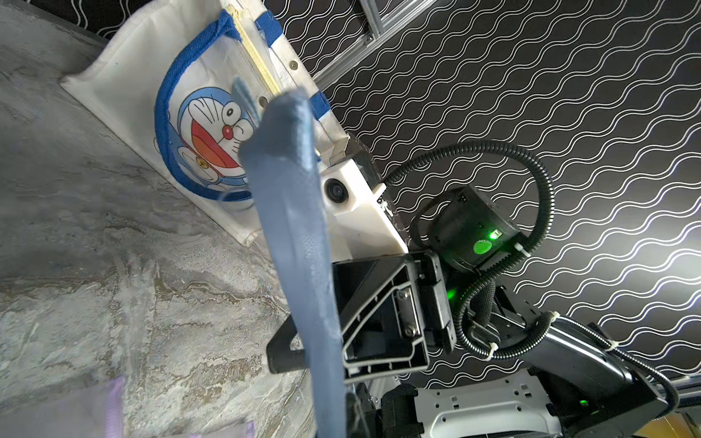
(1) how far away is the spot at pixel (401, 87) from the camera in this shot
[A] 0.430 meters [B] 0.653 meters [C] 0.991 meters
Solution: [B]
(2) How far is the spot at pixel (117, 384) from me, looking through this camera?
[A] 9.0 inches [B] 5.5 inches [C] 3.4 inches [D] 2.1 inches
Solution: [A]
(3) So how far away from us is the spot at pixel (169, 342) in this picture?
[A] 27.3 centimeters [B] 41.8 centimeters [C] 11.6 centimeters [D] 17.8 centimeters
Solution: [A]
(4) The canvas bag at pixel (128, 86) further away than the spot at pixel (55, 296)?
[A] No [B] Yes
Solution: [B]
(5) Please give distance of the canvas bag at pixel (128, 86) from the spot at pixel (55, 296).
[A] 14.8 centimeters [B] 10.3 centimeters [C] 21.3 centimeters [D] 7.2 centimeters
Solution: [C]
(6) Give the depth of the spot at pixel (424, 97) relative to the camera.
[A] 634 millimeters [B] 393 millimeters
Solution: [A]
